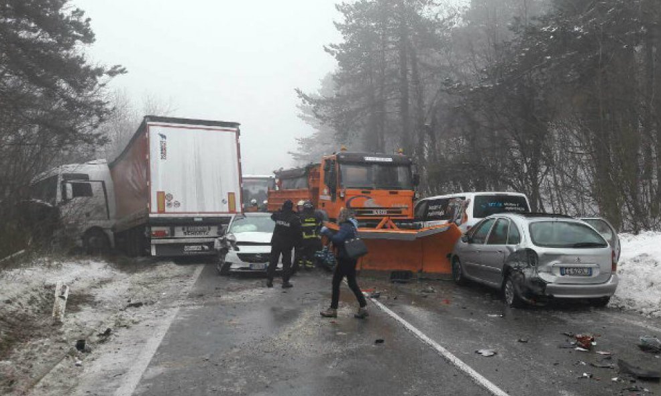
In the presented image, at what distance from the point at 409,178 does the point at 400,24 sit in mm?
24648

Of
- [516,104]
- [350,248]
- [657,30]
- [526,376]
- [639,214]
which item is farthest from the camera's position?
[516,104]

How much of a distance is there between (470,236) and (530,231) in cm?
215

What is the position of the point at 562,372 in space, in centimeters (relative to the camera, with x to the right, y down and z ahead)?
(233, 175, 541)

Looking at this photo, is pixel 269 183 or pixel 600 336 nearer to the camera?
pixel 600 336

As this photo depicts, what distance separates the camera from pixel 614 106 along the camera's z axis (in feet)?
48.8

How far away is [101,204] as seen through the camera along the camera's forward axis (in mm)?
18896

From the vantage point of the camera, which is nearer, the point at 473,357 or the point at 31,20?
the point at 473,357

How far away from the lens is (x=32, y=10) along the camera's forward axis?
15.3 meters

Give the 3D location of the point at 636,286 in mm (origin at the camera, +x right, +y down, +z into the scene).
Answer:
(5371, 1555, 9449)

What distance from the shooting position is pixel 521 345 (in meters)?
6.46

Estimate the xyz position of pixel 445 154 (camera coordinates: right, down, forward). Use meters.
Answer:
(5.20, -1.96, 24.25)

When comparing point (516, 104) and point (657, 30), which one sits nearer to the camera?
point (657, 30)

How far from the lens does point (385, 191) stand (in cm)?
1434

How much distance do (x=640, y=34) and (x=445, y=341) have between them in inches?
570

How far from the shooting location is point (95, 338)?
7022mm

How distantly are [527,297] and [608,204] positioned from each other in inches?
296

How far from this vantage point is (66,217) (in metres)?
13.5

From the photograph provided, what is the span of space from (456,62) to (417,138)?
570 cm

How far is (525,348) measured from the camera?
6.31 meters

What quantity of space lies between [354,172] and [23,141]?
25.7 ft

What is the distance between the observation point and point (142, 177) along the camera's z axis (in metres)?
15.1

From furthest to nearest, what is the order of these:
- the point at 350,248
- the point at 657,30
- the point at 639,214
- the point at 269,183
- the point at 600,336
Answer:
the point at 269,183, the point at 657,30, the point at 639,214, the point at 350,248, the point at 600,336
